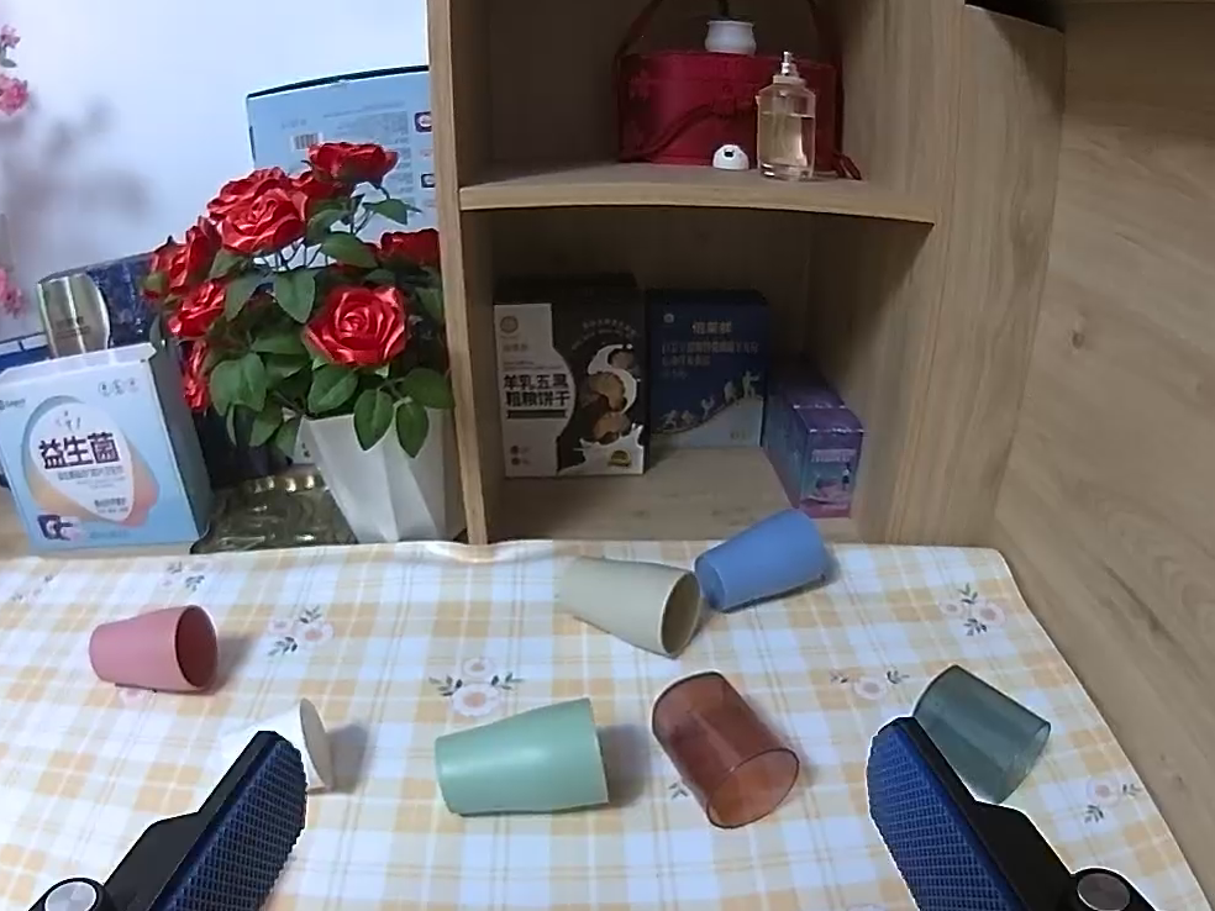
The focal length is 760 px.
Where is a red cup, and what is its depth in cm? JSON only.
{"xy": [169, 652], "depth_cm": 54.4}
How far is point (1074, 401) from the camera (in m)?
0.573
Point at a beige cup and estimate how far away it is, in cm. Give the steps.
Position in the image: (642, 601)
Opposite edges: (556, 583), (699, 618)
Size in pixels = √((699 - 556)² + (618 - 583)²) = 147 px
Actual size ≈ 12.5 cm
Distance from the camera = focal length × actual size / size in pixels = 760 × 12.5 / 147 = 64.6 cm
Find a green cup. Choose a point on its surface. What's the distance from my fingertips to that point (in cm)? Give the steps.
Where the fingertips would meet: at (585, 748), depth ≈ 12.9 cm
Green cup: at (526, 763), depth ≈ 46.1 cm
Forward = object depth - fingertip depth = 46.1 - 12.9 = 33.2 cm
Right of the fingertips ≈ -3.4 cm
Down from the fingertips ≈ 10.4 cm
Distance = √(forward² + right² + down²) = √(33.2² + (-3.4)² + 10.4²) = 35.0 cm
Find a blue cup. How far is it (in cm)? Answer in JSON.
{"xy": [779, 557], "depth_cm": 66.4}
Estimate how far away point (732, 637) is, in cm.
64.4
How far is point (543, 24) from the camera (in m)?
0.764
